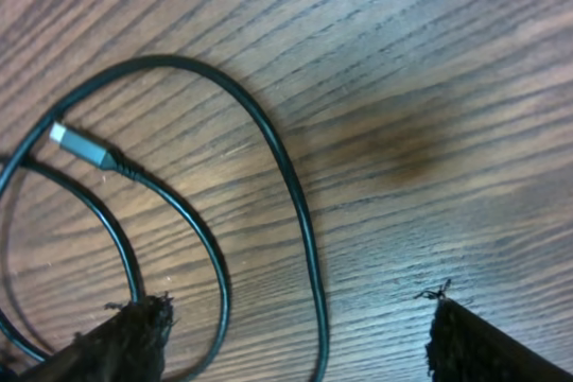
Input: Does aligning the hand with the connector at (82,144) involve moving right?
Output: no
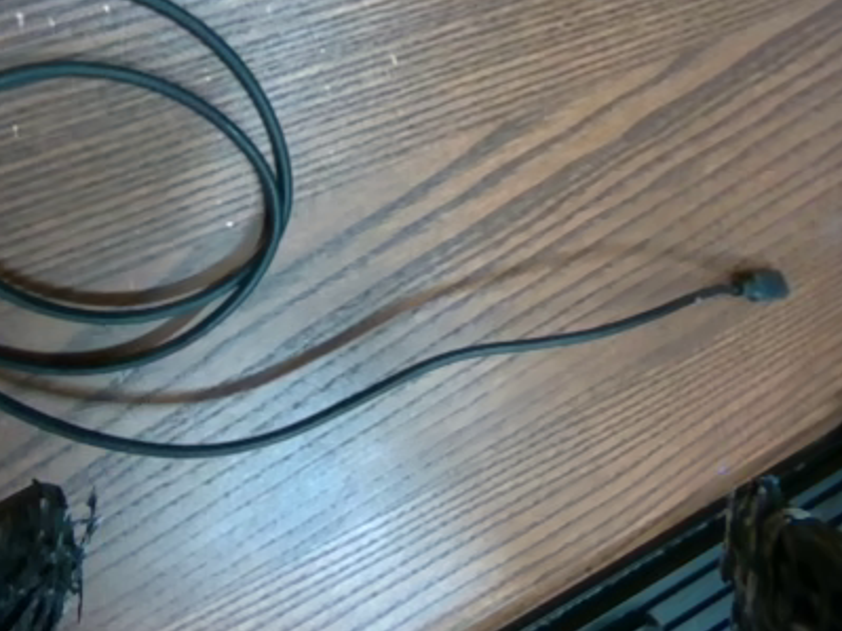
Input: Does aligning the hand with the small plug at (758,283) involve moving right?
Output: yes
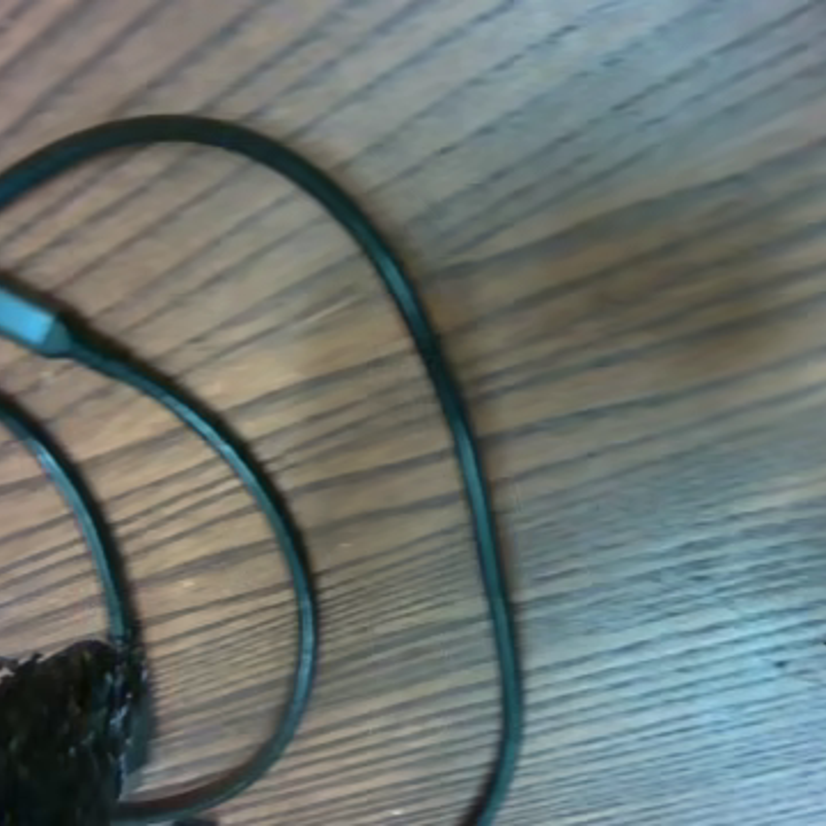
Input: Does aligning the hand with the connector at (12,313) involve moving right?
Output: no
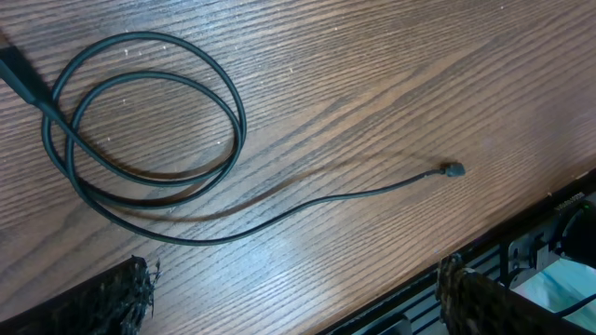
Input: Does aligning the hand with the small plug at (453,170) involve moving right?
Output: yes
